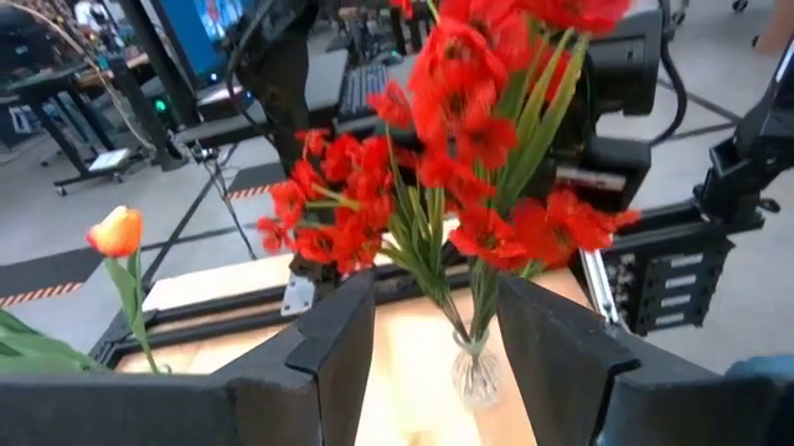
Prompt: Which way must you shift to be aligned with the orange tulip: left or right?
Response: Should be left.

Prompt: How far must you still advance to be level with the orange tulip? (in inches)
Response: Roughly 8.3in ahead of the tips.

